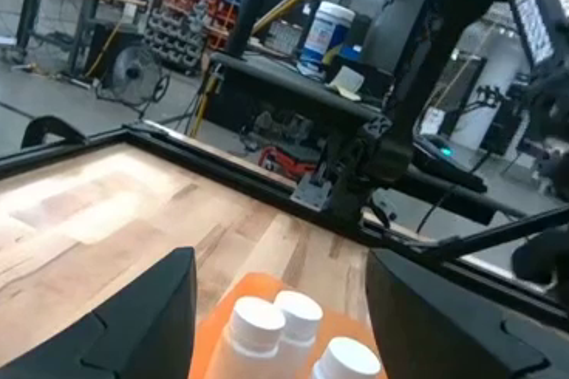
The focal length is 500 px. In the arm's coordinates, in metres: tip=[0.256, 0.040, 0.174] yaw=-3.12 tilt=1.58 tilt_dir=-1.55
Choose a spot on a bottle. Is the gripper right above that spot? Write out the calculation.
Bottle: at (245, 350)
Spot straight below the gripper: below the image
Error right in the image: about 0.046 m
Error up in the image: about 0.171 m
Image right, in the arm's axes = (cos(yaw), sin(yaw)) = (cos(-3.12), sin(-3.12)) = (-1.000, -0.022)
Image up, in the arm's axes = (-sin(yaw), cos(yaw)) = (0.022, -1.000)
Move = error right * image right + error up * image up = 0.046 * (-1.000, -0.022) + 0.171 * (0.022, -1.000) = (-0.042, -0.172) m
Target = tip + move = (0.256, 0.040) + (-0.042, -0.172) = (0.214, -0.132) m
Length of the move = sqrt((-0.042)^2 + (-0.172)^2) = 0.177 m
Lined up (within 0.02 m)? 0.177 >= 0.02, so no
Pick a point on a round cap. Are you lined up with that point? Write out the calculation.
Round cap: at (300, 308)
Spot straight below the gripper: below the image
Error right in the image: about 0.081 m
Error up in the image: about 0.208 m
Image right, in the arm's axes = (cos(yaw), sin(yaw)) = (cos(-3.12), sin(-3.12)) = (-1.000, -0.022)
Image up, in the arm's axes = (-sin(yaw), cos(yaw)) = (0.022, -1.000)
Move = error right * image right + error up * image up = 0.081 * (-1.000, -0.022) + 0.208 * (0.022, -1.000) = (-0.076, -0.210) m
Target = tip + move = (0.256, 0.040) + (-0.076, -0.210) = (0.180, -0.170) m
Length of the move = sqrt((-0.076)^2 + (-0.210)^2) = 0.223 m
Lined up (within 0.02 m)? 0.223 >= 0.02, so no
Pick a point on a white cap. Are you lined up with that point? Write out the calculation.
White cap: at (348, 364)
Spot straight below the gripper: below the image
Error right in the image: about 0.106 m
Error up in the image: about 0.159 m
Image right, in the arm's axes = (cos(yaw), sin(yaw)) = (cos(-3.12), sin(-3.12)) = (-1.000, -0.022)
Image up, in the arm's axes = (-sin(yaw), cos(yaw)) = (0.022, -1.000)
Move = error right * image right + error up * image up = 0.106 * (-1.000, -0.022) + 0.159 * (0.022, -1.000) = (-0.103, -0.161) m
Target = tip + move = (0.256, 0.040) + (-0.103, -0.161) = (0.153, -0.121) m
Length of the move = sqrt((-0.103)^2 + (-0.161)^2) = 0.191 m
Lined up (within 0.02 m)? 0.191 >= 0.02, so no
